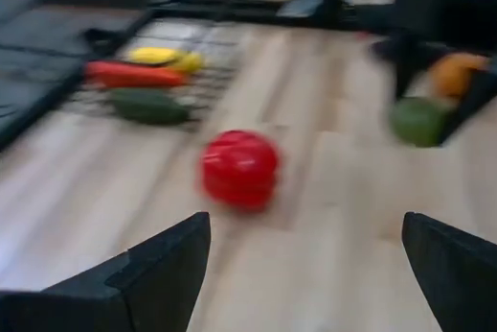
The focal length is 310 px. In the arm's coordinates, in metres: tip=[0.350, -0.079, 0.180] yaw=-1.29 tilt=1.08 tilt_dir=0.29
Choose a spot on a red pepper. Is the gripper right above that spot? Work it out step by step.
Red pepper: pixel (240, 161)
Going straight down, the gripper lands: below the image
Error right in the image: about -0.051 m
Error up in the image: about 0.146 m
Image right, in the arm's axes = (cos(yaw), sin(yaw)) = (cos(-1.29), sin(-1.29)) = (0.277, -0.961)
Image up, in the arm's axes = (-sin(yaw), cos(yaw)) = (0.961, 0.277)
Move = error right * image right + error up * image up = -0.051 * (0.277, -0.961) + 0.146 * (0.961, 0.277) = (0.126, 0.089) m
New position = tip + move = (0.350, -0.079) + (0.126, 0.089) = (0.476, 0.010) m
Distance to move = sqrt(0.126^2 + 0.089^2) = 0.154 m
Lined up (within 0.02 m)? 0.154 >= 0.02, so no
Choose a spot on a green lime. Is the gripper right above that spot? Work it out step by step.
Green lime: pixel (418, 113)
Going straight down, the gripper lands: below the image
Error right in the image: about 0.107 m
Error up in the image: about 0.155 m
Image right, in the arm's axes = (cos(yaw), sin(yaw)) = (cos(-1.29), sin(-1.29)) = (0.277, -0.961)
Image up, in the arm's axes = (-sin(yaw), cos(yaw)) = (0.961, 0.277)
Move = error right * image right + error up * image up = 0.107 * (0.277, -0.961) + 0.155 * (0.961, 0.277) = (0.179, -0.060) m
New position = tip + move = (0.350, -0.079) + (0.179, -0.060) = (0.529, -0.139) m
Distance to move = sqrt(0.179^2 + (-0.060)^2) = 0.189 m
Lined up (within 0.02 m)? 0.189 >= 0.02, so no
